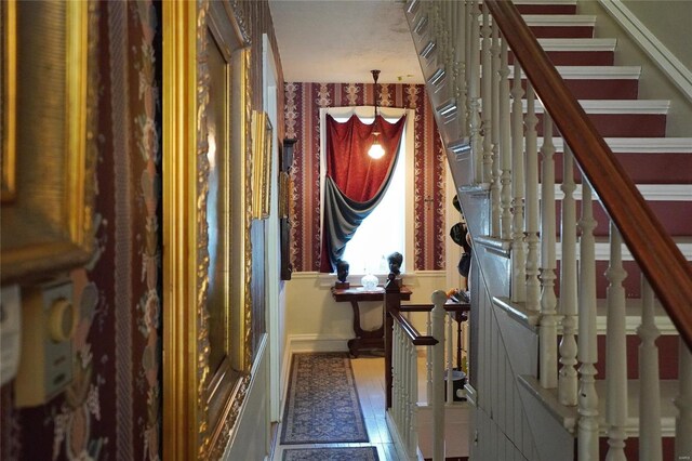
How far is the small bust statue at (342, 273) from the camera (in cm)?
602.1
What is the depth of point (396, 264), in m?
5.961
